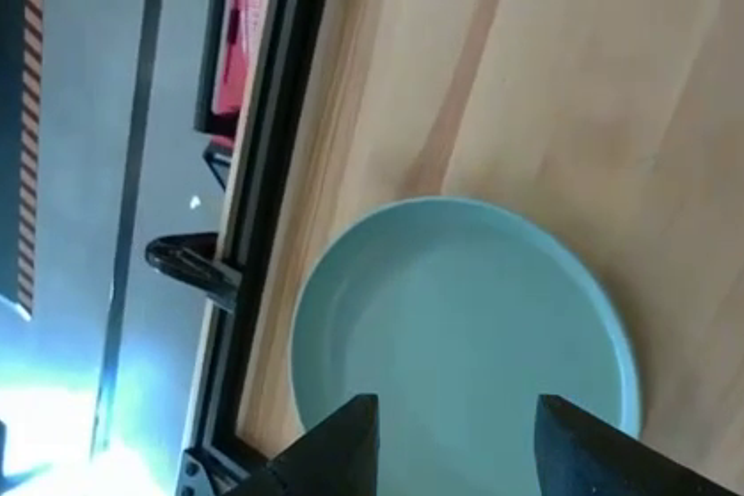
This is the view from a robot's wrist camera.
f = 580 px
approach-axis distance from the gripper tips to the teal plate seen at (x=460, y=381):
16.8 cm
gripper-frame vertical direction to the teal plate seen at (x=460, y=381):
down
